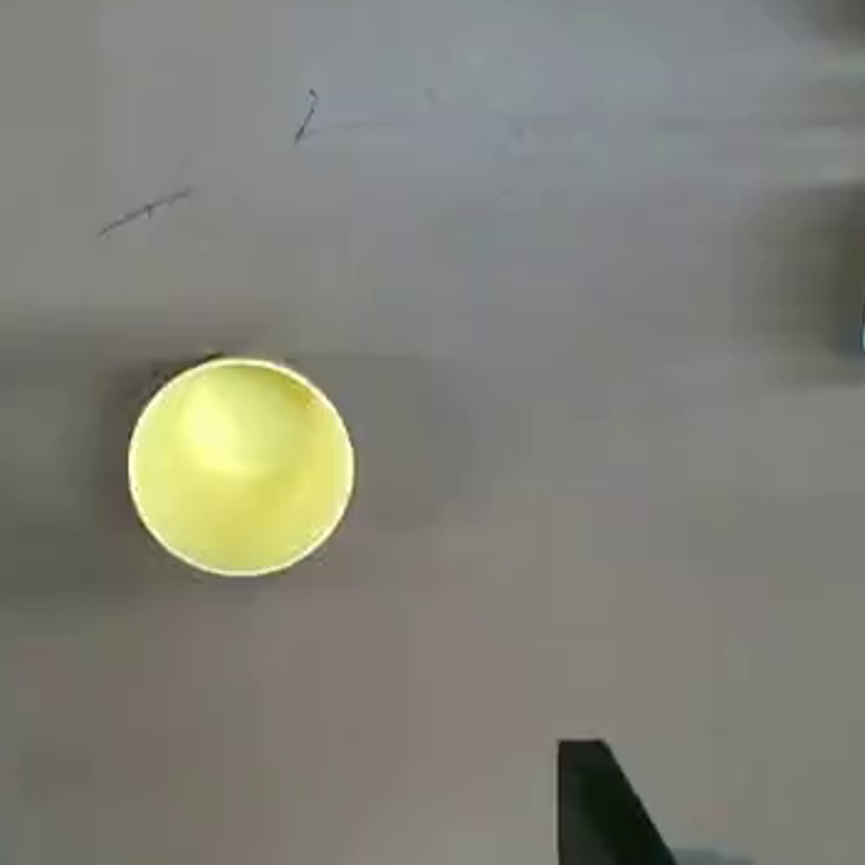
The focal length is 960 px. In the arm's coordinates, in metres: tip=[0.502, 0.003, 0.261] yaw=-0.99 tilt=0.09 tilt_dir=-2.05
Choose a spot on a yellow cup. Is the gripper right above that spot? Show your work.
Yellow cup: pixel (240, 465)
Going straight down, the gripper lands at: (291, 443)
Gap right in the picture ≈ -0.020 m
Gap up in the picture ≈ -0.011 m
Picture right, in the arm's axes = (cos(yaw), sin(yaw)) = (cos(-0.99), sin(-0.99)) = (0.549, -0.836)
Picture up, in the arm's axes = (-sin(yaw), cos(yaw)) = (0.836, 0.549)
Move = gap right · picture right + gap up · picture up = -0.020 · (0.549, -0.836) + (-0.011) · (0.836, 0.549) = (-0.020, 0.011) m
Target = tip + move = (0.502, 0.003) + (-0.020, 0.011) = (0.482, 0.014) m
Distance to move = √((-0.020)² + 0.011²) = 0.023 m
Lined up (within 0.02 m)? 0.023 ≥ 0.02, so no
